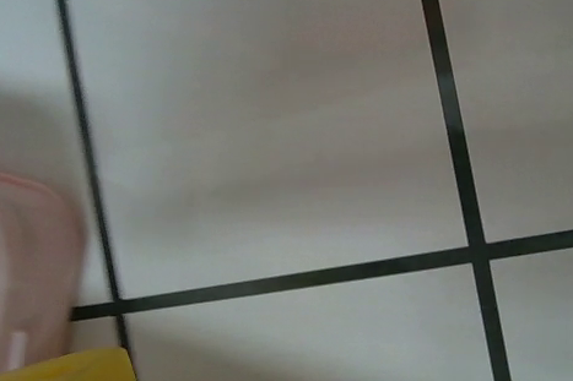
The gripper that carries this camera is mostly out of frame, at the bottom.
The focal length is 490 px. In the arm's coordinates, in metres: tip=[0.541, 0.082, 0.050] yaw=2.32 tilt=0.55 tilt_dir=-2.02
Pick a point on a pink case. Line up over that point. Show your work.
Pink case: at (23, 233)
Going straight down, the gripper lands at: (390, 337)
Offset right in the image ≈ -0.087 m
Offset up in the image ≈ 0.027 m
Image right, in the arm's axes = (cos(yaw), sin(yaw)) = (cos(2.32), sin(2.32)) = (-0.681, 0.732)
Image up, in the arm's axes = (-sin(yaw), cos(yaw)) = (-0.732, -0.681)
Move = offset right × image right + offset up × image up = -0.087 × (-0.681, 0.732) + 0.027 × (-0.732, -0.681) = (0.039, -0.082) m
Target = tip + move = (0.541, 0.082) + (0.039, -0.082) = (0.580, 0.000) m
Length of the move = √(0.039² + (-0.082)²) = 0.091 m
Lined up before moving (within 0.02 m)? 0.091 ≥ 0.02, so no
